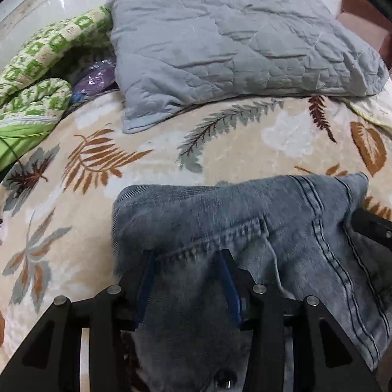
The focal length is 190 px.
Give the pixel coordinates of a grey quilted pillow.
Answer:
[230, 45]

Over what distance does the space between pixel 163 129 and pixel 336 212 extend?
9.94 inches

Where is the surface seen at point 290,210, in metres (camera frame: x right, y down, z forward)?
(0.069, 0.009, 0.123)

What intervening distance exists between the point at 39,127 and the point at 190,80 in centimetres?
30.9

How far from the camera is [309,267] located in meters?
0.107

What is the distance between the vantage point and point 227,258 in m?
0.105

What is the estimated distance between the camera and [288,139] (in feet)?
0.755

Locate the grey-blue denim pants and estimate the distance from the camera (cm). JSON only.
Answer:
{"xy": [246, 216], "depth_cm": 12.3}

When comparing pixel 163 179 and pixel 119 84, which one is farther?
pixel 119 84

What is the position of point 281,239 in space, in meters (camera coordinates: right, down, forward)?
(0.061, 0.030, 0.118)

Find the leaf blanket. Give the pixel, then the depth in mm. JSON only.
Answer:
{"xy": [64, 187], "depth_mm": 224}

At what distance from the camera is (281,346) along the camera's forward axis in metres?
0.043

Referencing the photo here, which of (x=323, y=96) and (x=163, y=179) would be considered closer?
(x=163, y=179)

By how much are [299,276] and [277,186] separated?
0.068 m

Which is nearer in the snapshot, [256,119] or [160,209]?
[160,209]

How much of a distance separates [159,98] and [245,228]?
24.0 centimetres

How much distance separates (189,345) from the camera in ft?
0.287

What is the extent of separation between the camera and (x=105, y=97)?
0.336m

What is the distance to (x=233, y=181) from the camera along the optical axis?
20.0 centimetres

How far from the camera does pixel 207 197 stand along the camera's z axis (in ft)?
0.437
